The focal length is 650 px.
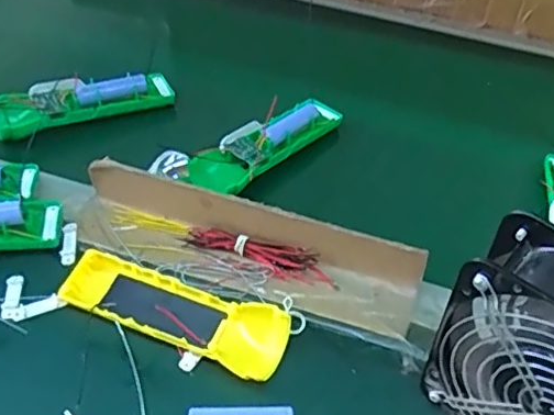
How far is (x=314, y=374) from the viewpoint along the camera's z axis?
445mm

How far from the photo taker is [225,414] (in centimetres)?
41.5

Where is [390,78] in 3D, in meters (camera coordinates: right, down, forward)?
(0.135, -0.154, 0.767)

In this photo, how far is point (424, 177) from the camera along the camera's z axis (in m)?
0.686

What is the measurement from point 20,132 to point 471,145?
45.9 cm

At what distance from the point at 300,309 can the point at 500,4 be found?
0.523 metres

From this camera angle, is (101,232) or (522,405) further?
(101,232)

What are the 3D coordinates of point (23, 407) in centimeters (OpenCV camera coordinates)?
(-16.3, 13.0, 43.1)

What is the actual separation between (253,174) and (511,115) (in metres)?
0.335

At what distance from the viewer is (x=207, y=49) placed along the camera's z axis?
2.873ft

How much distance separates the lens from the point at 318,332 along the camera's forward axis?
18.70 inches

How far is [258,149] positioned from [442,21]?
1.240 ft

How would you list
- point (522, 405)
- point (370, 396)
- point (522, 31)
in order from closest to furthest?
1. point (522, 405)
2. point (370, 396)
3. point (522, 31)

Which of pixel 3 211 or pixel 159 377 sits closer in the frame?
pixel 159 377

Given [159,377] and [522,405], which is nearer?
[522,405]

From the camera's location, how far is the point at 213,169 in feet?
1.932

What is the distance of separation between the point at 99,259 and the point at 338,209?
26.2cm

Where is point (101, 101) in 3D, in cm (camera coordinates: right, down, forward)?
(-16.8, -10.2, 64.2)

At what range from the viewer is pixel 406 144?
687 mm

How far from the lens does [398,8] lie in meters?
0.835

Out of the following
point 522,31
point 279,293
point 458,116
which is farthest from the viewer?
point 522,31

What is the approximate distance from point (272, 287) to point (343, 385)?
9.7 cm

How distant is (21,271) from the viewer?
506 mm
